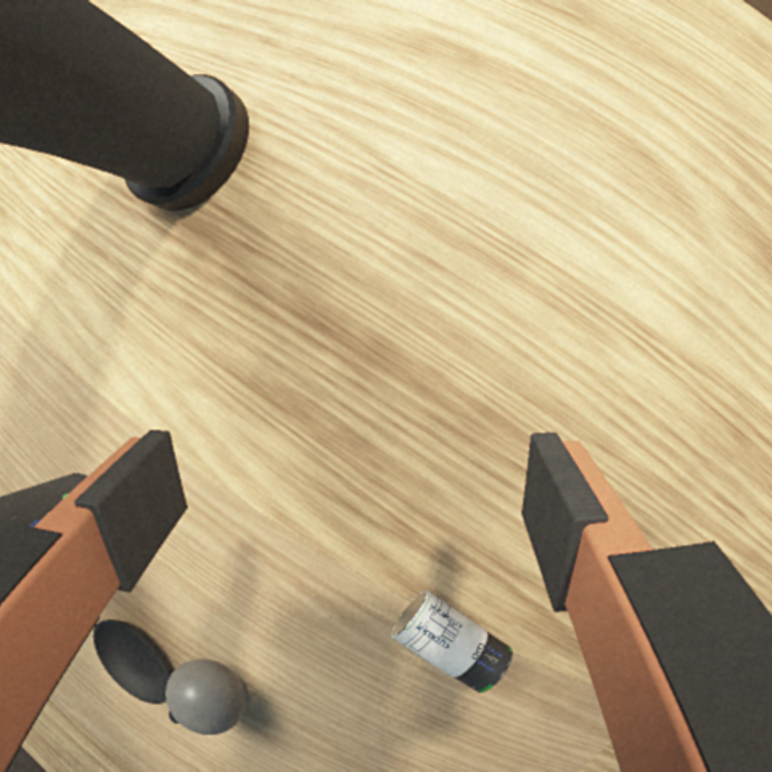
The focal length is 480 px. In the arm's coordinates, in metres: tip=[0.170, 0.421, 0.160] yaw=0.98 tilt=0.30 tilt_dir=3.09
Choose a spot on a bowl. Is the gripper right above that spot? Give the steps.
Bowl: pixel (132, 660)
Spot straight below the gripper: (424, 404)
Error right in the image: about -0.237 m
Error up in the image: about -0.217 m
Image right, in the arm's axes = (cos(yaw), sin(yaw)) = (cos(0.98), sin(0.98)) = (0.557, 0.830)
Image up, in the arm's axes = (-sin(yaw), cos(yaw)) = (-0.830, 0.557)
Move = error right * image right + error up * image up = -0.237 * (0.557, 0.830) + (-0.217) * (-0.830, 0.557) = (0.048, -0.318) m
Goal = tip + move = (0.170, 0.421) + (0.048, -0.318) = (0.218, 0.103) m
Distance to move = sqrt(0.048^2 + (-0.318)^2) = 0.322 m
Lined up (within 0.02 m)? 0.322 >= 0.02, so no
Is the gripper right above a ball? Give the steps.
Ball: pixel (206, 697)
Spot straight below the gripper: (424, 404)
Error right in the image: about -0.132 m
Error up in the image: about -0.186 m
Image right, in the arm's axes = (cos(yaw), sin(yaw)) = (cos(0.98), sin(0.98)) = (0.557, 0.830)
Image up, in the arm's axes = (-sin(yaw), cos(yaw)) = (-0.830, 0.557)
Move = error right * image right + error up * image up = -0.132 * (0.557, 0.830) + (-0.186) * (-0.830, 0.557) = (0.081, -0.213) m
Goal = tip + move = (0.170, 0.421) + (0.081, -0.213) = (0.251, 0.208) m
Distance to move = sqrt(0.081^2 + (-0.213)^2) = 0.228 m
Lined up (within 0.02 m)? 0.228 >= 0.02, so no
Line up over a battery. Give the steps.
Battery: pixel (452, 642)
Spot straight below the gripper: (424, 404)
Error right in the image: about 0.020 m
Error up in the image: about -0.121 m
Image right, in the arm's axes = (cos(yaw), sin(yaw)) = (cos(0.98), sin(0.98)) = (0.557, 0.830)
Image up, in the arm's axes = (-sin(yaw), cos(yaw)) = (-0.830, 0.557)
Move = error right * image right + error up * image up = 0.020 * (0.557, 0.830) + (-0.121) * (-0.830, 0.557) = (0.112, -0.051) m
Goal = tip + move = (0.170, 0.421) + (0.112, -0.051) = (0.282, 0.370) m
Distance to move = sqrt(0.112^2 + (-0.051)^2) = 0.123 m
Already lined up (within 0.02 m)? 0.123 >= 0.02, so no
